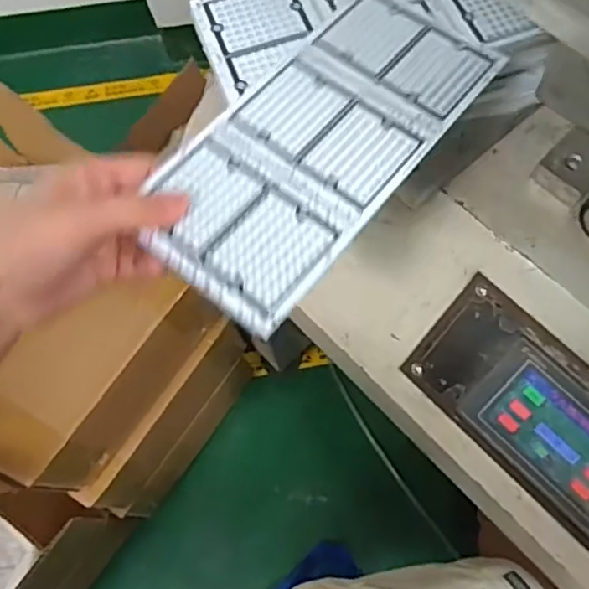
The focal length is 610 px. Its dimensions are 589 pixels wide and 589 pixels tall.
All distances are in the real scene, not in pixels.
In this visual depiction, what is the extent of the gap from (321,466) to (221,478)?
174mm

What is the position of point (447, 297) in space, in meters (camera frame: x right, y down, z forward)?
(0.120, 0.001, 0.468)

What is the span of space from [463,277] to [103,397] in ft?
1.488

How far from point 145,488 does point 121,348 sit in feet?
1.214

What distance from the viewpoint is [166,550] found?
3.531 ft

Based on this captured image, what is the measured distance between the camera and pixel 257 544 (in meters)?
1.064

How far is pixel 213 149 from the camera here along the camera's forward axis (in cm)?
36.5

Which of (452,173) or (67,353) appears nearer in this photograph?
(452,173)

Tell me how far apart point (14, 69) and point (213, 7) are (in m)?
1.405

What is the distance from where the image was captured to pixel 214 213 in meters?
0.351

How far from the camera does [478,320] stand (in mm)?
456

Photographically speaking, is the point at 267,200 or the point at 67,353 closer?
the point at 267,200

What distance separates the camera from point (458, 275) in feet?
1.506

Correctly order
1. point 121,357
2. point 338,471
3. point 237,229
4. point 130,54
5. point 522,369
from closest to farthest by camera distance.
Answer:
point 237,229, point 522,369, point 121,357, point 338,471, point 130,54

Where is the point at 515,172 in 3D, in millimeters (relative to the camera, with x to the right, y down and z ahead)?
(170, -95, 450)

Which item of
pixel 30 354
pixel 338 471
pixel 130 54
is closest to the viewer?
pixel 30 354

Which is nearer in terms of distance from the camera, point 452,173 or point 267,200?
point 267,200

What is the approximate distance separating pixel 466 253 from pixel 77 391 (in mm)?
454

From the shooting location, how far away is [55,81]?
1.634m

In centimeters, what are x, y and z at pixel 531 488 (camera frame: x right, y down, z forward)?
(17.9, 14.4, 46.0)

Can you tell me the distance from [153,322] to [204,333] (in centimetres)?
15.9

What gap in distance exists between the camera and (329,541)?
105.2 centimetres

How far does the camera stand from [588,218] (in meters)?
0.290
